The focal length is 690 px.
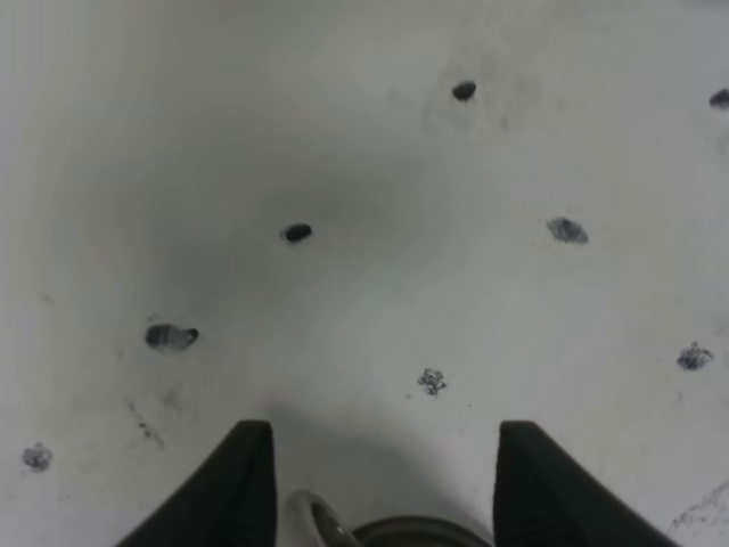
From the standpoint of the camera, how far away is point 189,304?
28.2 centimetres

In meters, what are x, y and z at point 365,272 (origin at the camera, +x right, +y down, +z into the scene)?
(-0.002, -0.002, 0.282)

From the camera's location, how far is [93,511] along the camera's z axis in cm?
27.2

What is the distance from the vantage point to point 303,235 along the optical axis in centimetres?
28.5

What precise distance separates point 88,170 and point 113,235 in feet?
0.10

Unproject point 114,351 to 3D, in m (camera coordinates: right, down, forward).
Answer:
(-0.103, 0.029, 0.280)

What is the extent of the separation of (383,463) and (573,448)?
7.4cm

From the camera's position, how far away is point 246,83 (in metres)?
0.29

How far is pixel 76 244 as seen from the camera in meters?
0.29

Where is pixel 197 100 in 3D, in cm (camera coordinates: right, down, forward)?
(-7.3, -7.5, 29.5)

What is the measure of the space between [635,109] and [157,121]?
0.655 ft

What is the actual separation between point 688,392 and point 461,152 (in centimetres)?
13.1

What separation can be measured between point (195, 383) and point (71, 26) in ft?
0.54

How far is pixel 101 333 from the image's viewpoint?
0.28m

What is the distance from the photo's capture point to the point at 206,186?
28.9cm

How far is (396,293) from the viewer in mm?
280

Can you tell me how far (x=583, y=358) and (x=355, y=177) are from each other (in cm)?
11.8

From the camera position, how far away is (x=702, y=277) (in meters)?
0.28
